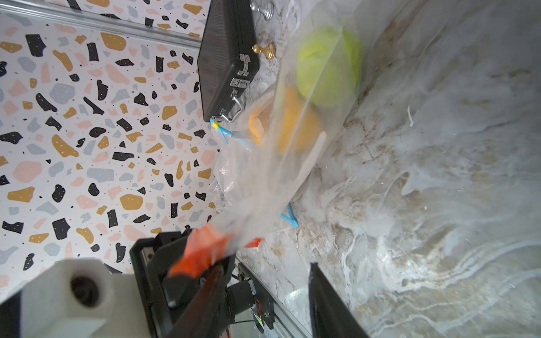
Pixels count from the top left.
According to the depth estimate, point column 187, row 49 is 28.8 inches from the camera.
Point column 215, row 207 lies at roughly 31.1 inches from the camera.
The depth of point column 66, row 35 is 22.5 inches.
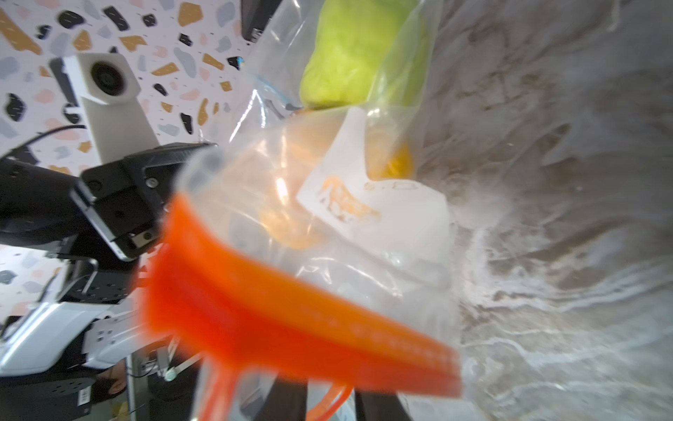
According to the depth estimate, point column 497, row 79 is 5.9 inches from the camera.
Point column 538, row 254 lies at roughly 5.4 inches from the camera.
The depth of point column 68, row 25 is 19.0 inches.
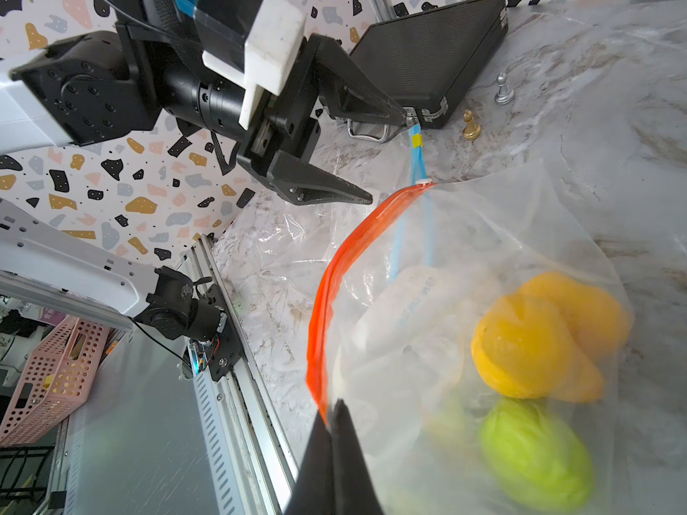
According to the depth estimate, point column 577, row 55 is 15.9 inches from the camera.
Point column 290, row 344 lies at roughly 17.4 inches from the camera.
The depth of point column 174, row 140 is 25.5 inches.
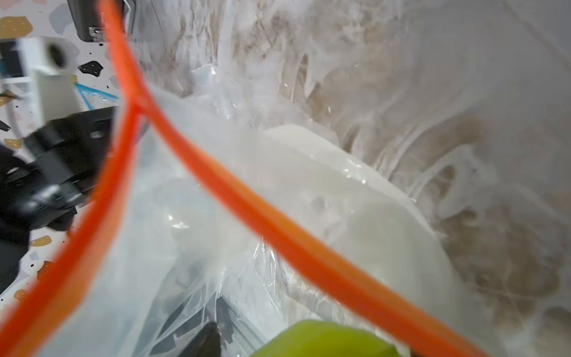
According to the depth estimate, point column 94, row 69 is 27.1 inches from the camera.
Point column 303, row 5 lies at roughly 5.7 inches from the camera.
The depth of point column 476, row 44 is 3.3 inches.
